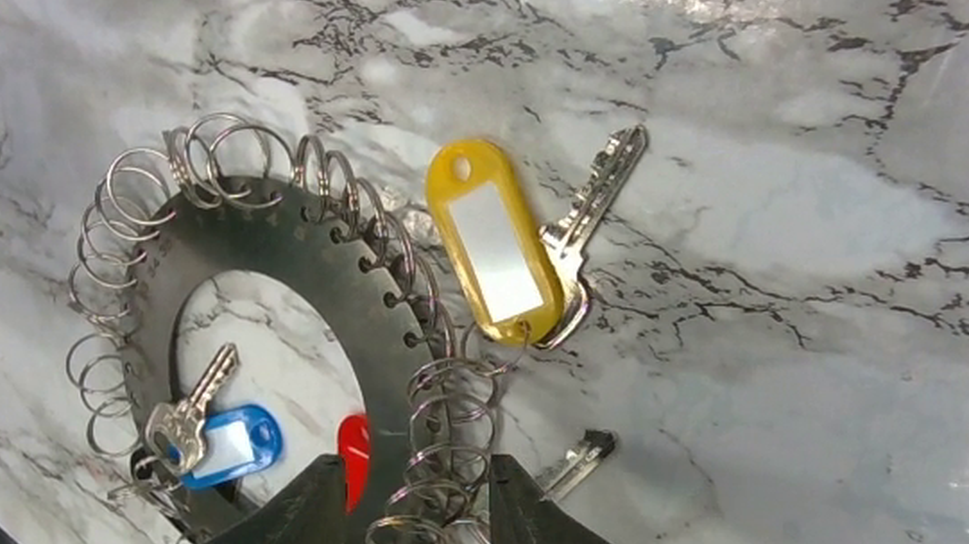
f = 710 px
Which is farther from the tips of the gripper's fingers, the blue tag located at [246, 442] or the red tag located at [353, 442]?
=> the blue tag
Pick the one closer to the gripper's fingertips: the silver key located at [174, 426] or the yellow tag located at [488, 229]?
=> the yellow tag
